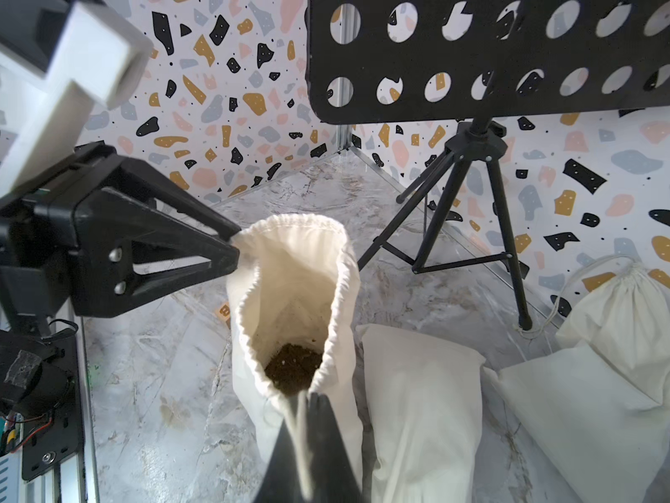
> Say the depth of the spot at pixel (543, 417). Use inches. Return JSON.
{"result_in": 14.9}
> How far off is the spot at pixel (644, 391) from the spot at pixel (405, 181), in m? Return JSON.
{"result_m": 0.504}
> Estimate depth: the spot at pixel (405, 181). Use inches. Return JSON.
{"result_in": 27.9}
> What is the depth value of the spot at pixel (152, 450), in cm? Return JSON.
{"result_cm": 37.3}
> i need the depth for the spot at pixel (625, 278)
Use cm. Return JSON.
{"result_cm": 42.4}
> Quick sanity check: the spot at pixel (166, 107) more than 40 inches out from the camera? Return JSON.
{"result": false}
